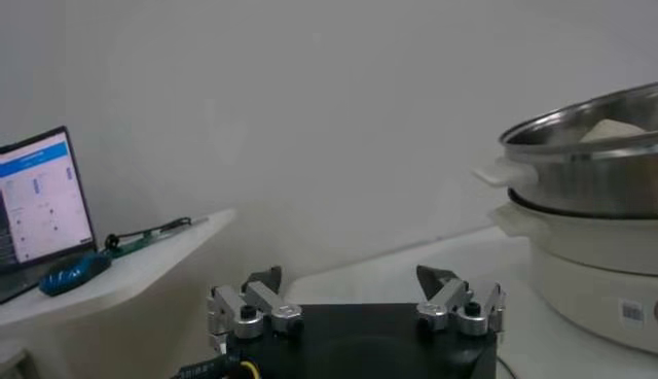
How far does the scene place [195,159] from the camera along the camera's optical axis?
742mm

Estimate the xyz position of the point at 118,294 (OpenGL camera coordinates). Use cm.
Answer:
(-22.6, -10.7, -35.5)

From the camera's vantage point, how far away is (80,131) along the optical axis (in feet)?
2.490

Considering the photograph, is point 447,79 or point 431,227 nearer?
point 447,79

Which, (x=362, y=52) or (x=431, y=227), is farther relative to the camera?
(x=431, y=227)

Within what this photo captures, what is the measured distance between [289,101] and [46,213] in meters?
0.529

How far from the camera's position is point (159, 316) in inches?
33.40

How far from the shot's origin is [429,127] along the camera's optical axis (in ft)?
2.217

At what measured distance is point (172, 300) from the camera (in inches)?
32.82

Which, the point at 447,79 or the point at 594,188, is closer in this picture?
the point at 594,188

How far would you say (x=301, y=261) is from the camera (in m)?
0.773

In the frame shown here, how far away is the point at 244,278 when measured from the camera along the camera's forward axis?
0.799 meters

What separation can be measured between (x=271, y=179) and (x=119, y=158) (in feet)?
1.172

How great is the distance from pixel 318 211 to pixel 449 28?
1.459ft

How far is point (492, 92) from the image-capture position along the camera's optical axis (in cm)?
64.8

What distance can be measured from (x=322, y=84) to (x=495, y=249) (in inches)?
17.89

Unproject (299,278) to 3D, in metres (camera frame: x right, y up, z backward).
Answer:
(-0.075, -0.198, -0.782)

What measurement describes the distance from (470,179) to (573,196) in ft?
1.248

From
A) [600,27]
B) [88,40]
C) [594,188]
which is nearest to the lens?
[594,188]

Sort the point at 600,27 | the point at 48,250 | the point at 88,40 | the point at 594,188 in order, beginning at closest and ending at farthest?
1. the point at 594,188
2. the point at 600,27
3. the point at 48,250
4. the point at 88,40

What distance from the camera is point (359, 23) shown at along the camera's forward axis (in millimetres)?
646

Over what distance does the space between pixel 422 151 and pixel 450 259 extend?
0.716 ft

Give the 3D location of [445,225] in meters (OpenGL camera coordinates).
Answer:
(0.243, -0.069, -0.721)
